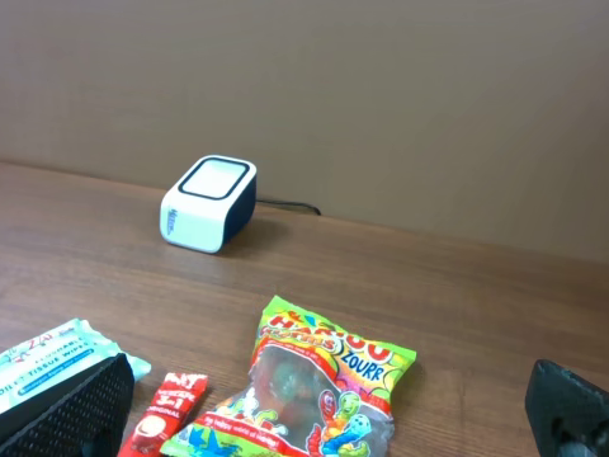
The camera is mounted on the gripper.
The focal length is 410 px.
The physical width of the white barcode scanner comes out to 109 mm.
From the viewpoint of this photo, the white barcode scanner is 494 mm away.
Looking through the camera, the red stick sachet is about 306 mm away.
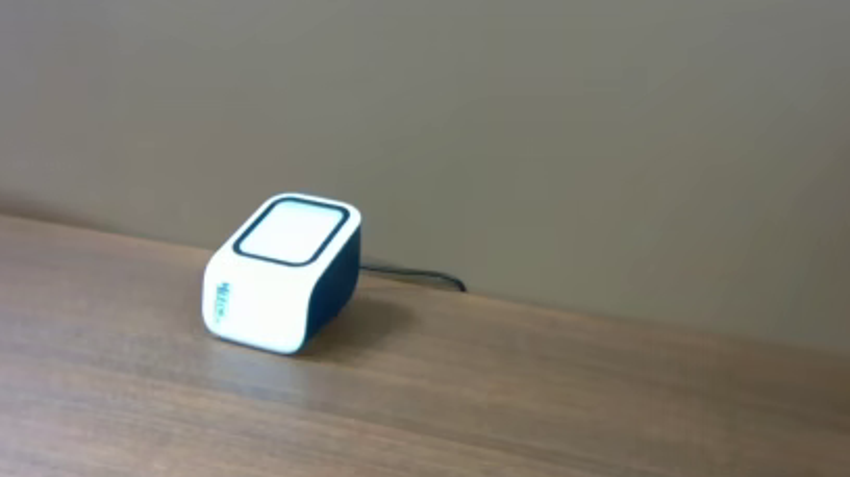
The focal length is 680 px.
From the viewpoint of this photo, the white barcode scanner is 497 mm away.
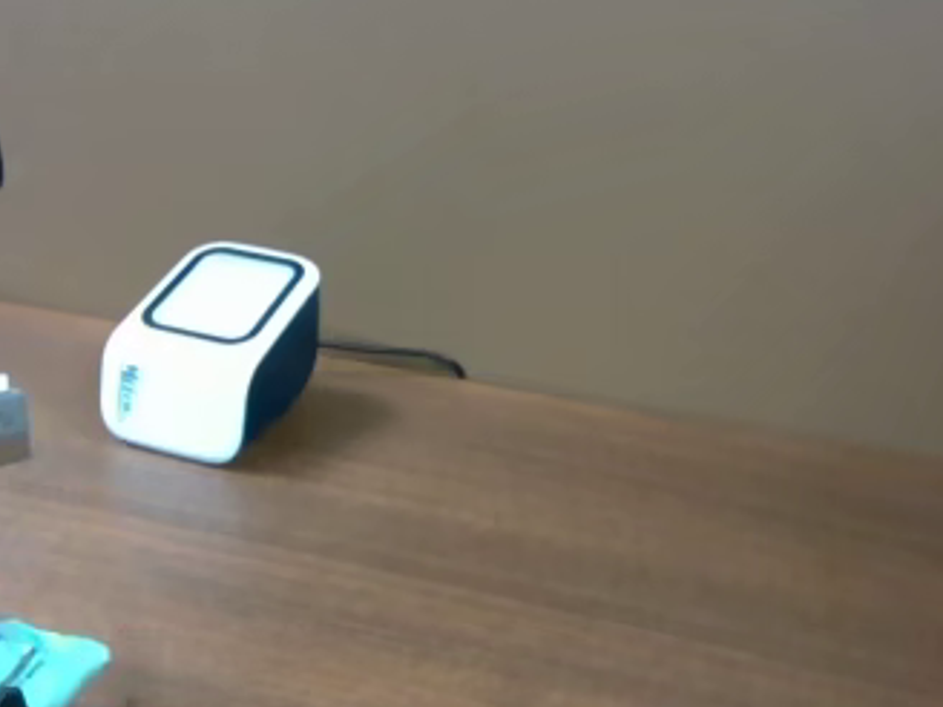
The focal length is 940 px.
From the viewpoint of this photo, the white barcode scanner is 494 mm away.
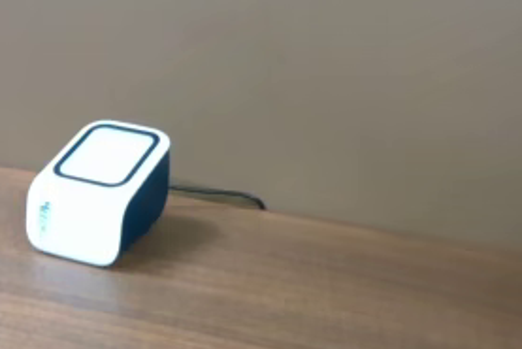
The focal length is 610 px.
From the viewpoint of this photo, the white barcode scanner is 495 mm away.
